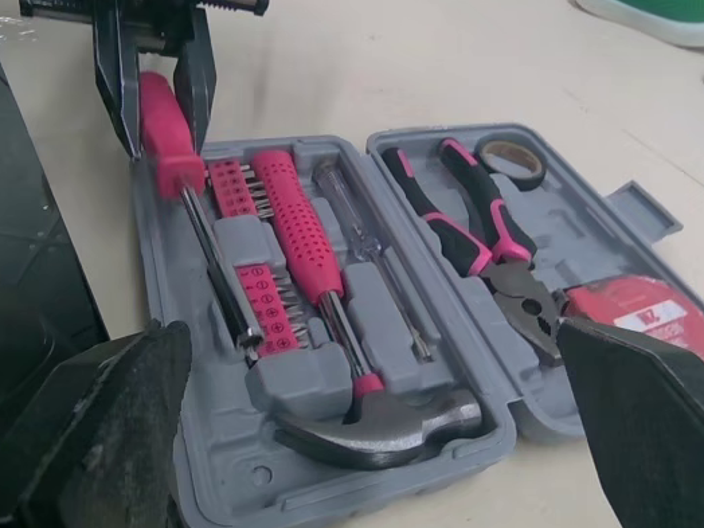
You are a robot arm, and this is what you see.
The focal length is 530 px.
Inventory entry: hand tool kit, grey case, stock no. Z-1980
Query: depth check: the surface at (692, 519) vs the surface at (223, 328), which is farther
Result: Probably the surface at (223, 328).
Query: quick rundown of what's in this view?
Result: An open grey tool case sits on a pale surface, with a hammer, pink bit holders, a clear-handled screwdriver, pliers, a roll of tape and a red item with a white label. A black gripper at the top left is holding a pink-handled driver over the case. Two dark gripper fingers show at the lower edges.
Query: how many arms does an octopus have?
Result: Eight.
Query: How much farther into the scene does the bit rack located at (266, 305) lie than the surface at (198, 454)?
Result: 40 millimetres.
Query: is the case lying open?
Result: Yes, it's open.
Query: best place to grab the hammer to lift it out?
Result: Around the middle of its handle, with a firm grip.
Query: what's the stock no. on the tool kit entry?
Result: The stock number is Z-1980.
